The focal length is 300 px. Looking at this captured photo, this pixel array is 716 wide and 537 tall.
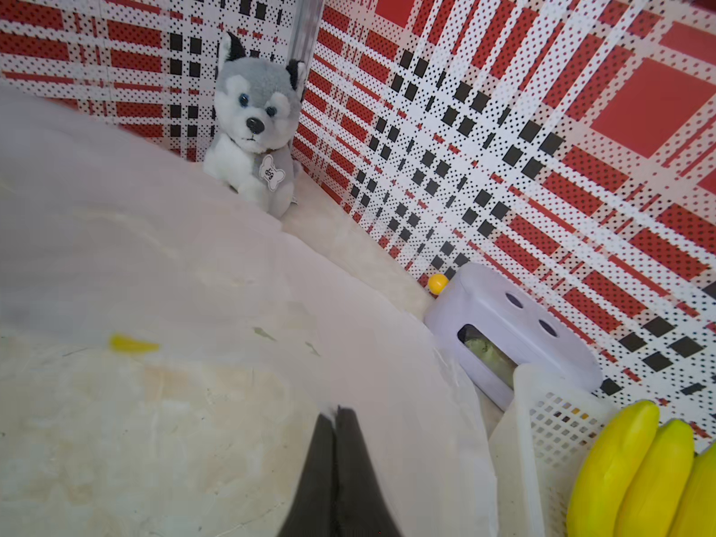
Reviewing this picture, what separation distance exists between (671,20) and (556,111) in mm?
109

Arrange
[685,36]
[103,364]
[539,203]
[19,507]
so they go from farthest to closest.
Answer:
[539,203] → [685,36] → [103,364] → [19,507]

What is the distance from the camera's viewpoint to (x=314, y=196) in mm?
624

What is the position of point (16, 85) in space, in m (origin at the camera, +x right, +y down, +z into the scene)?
(-0.448, -0.223, 0.352)

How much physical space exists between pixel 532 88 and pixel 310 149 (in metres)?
0.438

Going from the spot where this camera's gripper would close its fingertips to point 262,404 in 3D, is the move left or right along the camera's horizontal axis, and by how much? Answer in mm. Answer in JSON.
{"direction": "left", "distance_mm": 92}

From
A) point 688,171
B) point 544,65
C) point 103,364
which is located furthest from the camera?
point 544,65

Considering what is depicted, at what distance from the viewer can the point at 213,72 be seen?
51.5 centimetres

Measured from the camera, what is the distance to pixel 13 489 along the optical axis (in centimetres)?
19.4

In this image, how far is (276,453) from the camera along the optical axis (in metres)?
0.283

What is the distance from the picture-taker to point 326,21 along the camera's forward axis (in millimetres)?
560

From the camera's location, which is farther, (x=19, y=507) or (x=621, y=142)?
(x=621, y=142)

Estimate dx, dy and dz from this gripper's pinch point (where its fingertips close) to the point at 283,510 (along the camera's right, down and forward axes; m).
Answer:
(-0.058, 0.144, 0.160)

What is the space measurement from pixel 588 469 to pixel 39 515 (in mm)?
482

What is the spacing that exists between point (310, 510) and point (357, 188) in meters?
0.615

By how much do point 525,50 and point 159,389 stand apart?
56.1 centimetres

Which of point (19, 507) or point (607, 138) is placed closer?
point (19, 507)

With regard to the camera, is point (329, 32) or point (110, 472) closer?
point (110, 472)

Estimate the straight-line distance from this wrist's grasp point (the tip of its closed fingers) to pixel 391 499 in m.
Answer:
0.218

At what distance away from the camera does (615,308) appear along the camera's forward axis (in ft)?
1.407

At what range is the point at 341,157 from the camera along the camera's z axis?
63.7 cm

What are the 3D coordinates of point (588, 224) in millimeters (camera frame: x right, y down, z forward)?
(298, -54, 419)

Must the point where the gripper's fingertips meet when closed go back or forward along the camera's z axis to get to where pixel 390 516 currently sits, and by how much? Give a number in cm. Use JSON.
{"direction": "back", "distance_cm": 3.4}

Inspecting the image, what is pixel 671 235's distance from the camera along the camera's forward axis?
0.374 meters

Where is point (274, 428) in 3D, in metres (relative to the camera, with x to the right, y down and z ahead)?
(-0.085, 0.149, 0.296)

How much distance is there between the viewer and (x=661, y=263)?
38.7 cm

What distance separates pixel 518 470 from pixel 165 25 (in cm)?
67.7
